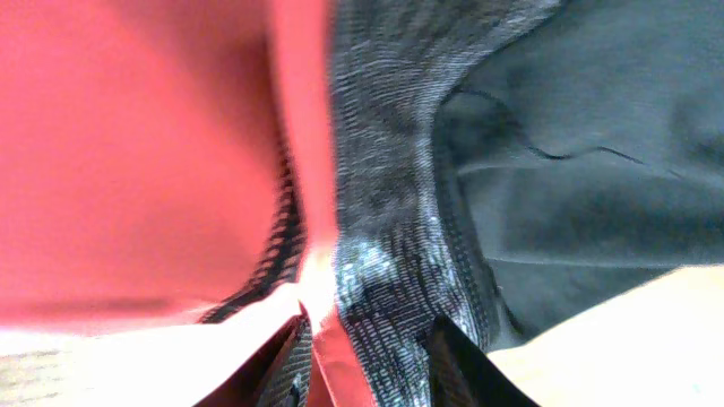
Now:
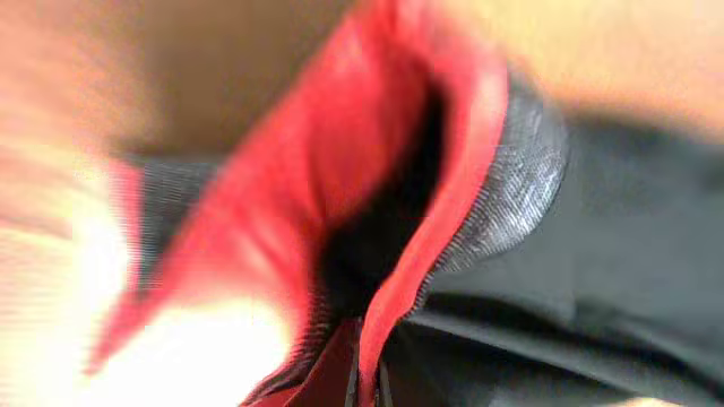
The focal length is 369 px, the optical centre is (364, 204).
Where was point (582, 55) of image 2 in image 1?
out of view
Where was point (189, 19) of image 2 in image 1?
out of view
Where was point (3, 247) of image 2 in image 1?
out of view
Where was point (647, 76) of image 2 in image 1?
out of view
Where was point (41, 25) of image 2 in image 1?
out of view
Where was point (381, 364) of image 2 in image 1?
on the gripper
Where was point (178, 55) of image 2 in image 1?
out of view
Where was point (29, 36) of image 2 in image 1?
out of view
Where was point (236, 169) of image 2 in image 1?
out of view
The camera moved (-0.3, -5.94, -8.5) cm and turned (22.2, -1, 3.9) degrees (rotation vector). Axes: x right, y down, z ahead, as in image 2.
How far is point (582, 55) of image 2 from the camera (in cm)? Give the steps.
In image 1: out of view, so can't triangulate
Depth: about 21.5 cm
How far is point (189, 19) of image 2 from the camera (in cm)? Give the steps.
In image 1: out of view, so can't triangulate
Depth: about 14.0 cm
